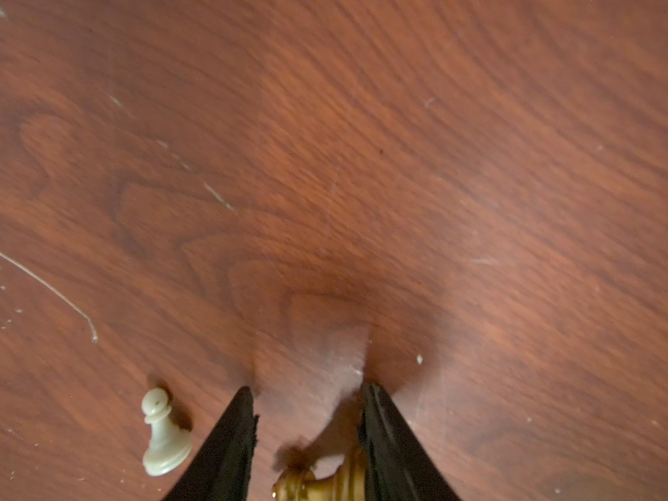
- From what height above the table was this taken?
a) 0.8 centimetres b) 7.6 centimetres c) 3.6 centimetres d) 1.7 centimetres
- b)
